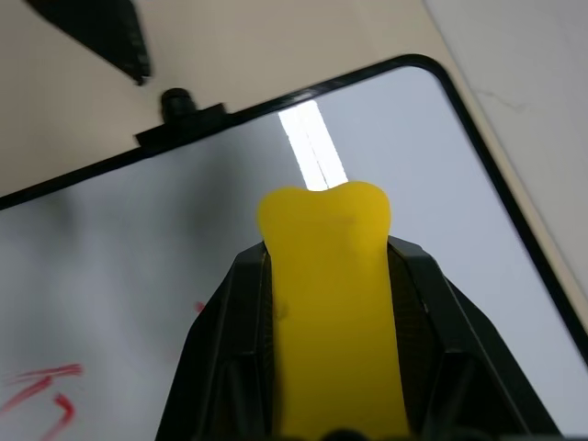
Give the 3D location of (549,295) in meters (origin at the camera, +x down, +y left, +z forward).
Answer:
(0.029, -0.100, 0.138)

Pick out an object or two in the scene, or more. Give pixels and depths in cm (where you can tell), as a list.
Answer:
- yellow eraser (331,302): 8.4 cm
- side knob (176,102)

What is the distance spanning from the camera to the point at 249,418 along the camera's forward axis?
6.3 cm

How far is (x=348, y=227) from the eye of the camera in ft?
0.30

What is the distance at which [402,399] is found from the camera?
7.5 cm

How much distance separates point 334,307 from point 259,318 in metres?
0.02

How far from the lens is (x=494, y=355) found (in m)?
0.06

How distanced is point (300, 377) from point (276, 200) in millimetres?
44

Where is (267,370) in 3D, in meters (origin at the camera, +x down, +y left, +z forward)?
(0.028, 0.004, 0.066)

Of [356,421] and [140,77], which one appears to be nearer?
[356,421]

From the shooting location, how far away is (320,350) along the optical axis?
7.9cm

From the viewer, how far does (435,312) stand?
0.07 metres

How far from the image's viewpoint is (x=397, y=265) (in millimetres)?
83

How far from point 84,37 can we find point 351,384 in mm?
108

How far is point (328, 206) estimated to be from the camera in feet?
0.31

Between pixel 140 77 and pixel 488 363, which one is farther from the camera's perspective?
pixel 140 77

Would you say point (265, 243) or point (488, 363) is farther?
point (265, 243)

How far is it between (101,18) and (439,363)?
4.34 inches
